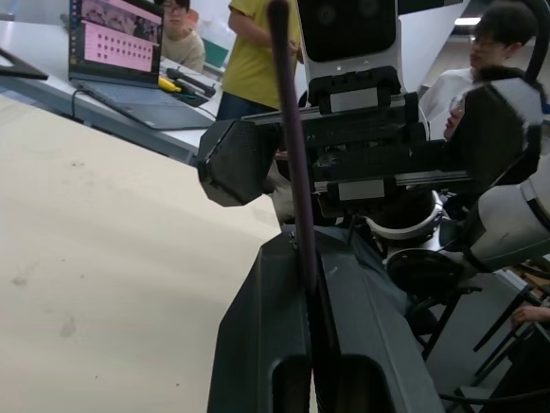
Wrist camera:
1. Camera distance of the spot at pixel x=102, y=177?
I'd estimate 17.5 in.
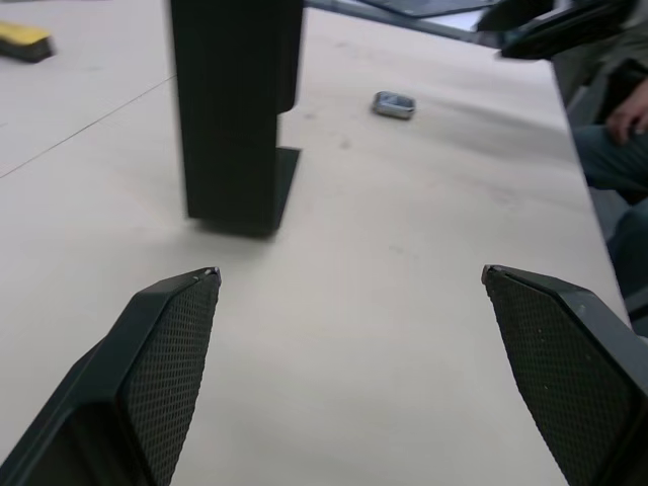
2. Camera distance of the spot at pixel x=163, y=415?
I'd estimate 2.6 in.
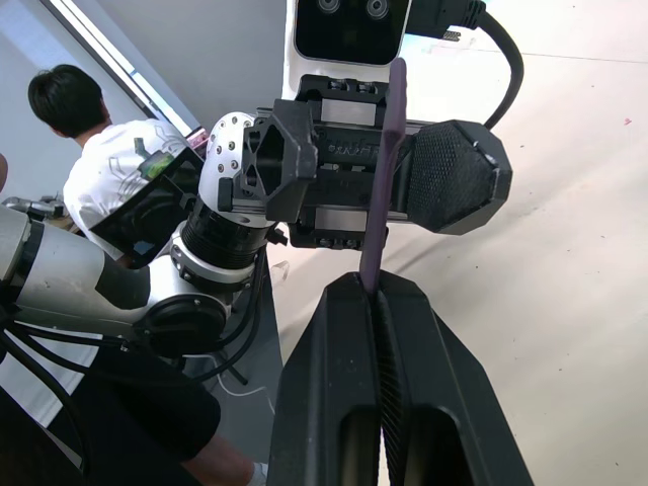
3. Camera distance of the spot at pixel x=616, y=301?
I'd estimate 8.3 in.
